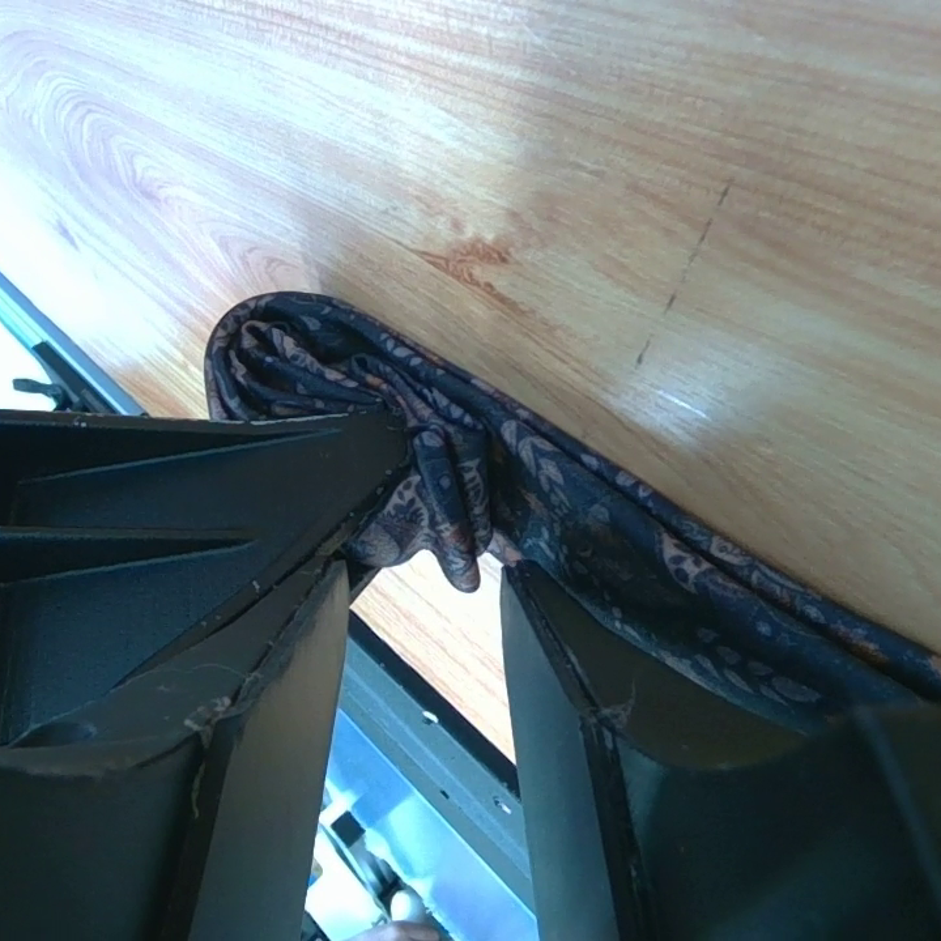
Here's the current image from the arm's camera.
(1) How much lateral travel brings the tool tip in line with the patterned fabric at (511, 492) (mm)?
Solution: 17 to the right
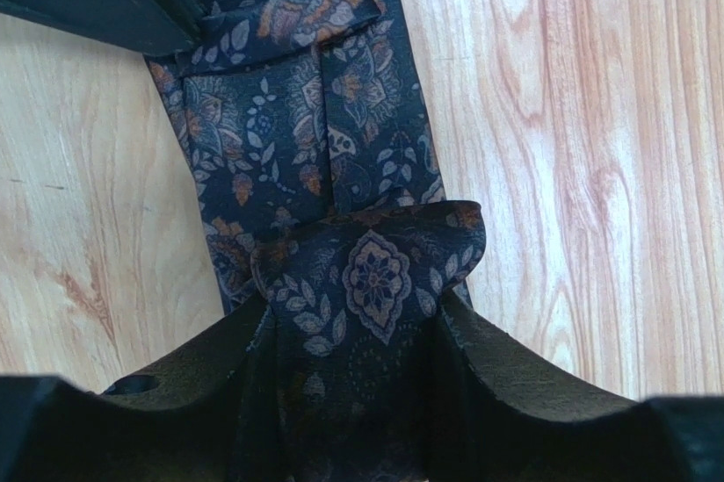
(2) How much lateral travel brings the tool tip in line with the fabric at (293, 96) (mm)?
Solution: 16 to the left
